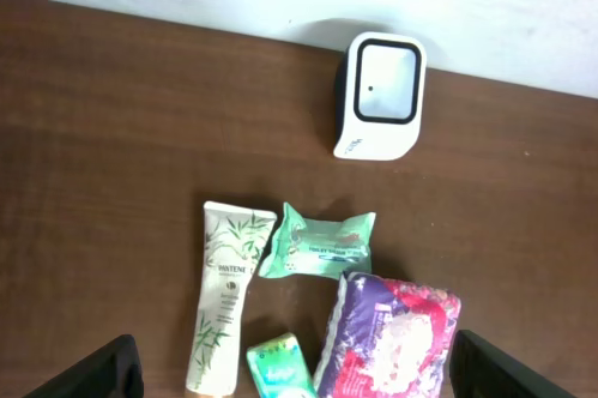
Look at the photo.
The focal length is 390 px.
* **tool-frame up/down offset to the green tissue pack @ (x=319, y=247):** Down 136 mm.
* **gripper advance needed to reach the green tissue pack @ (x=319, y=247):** 282 mm.
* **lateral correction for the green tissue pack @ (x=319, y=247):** Right 22 mm.
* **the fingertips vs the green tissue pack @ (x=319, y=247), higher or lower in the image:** Lower.
